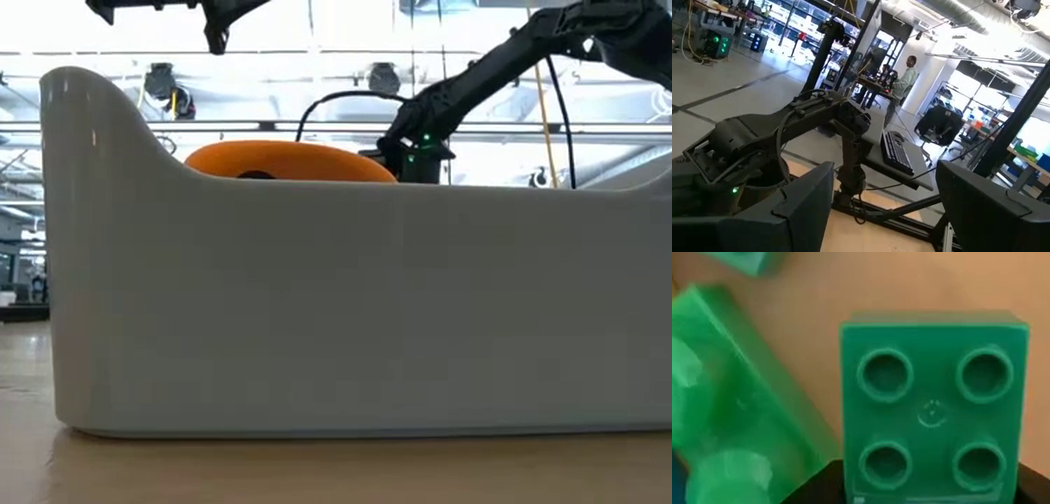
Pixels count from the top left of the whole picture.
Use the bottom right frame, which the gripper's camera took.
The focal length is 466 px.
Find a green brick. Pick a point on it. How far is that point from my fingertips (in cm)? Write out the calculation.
Where the fingertips would meet: at (918, 477), depth ≈ 10.9 cm
Green brick: at (935, 418), depth ≈ 8.0 cm
Ahead = object depth - fingertip depth = 8.0 - 10.9 = -2.9 cm
Right of the fingertips ≈ 0.0 cm
Down from the fingertips ≈ -1.5 cm
Straight-line distance = √(ahead² + right² + down²) = √((-2.9)² + 0.0² + (-1.5)²) = 3.3 cm
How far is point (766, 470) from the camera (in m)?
0.10
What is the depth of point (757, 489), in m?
0.10
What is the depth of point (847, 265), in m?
0.12
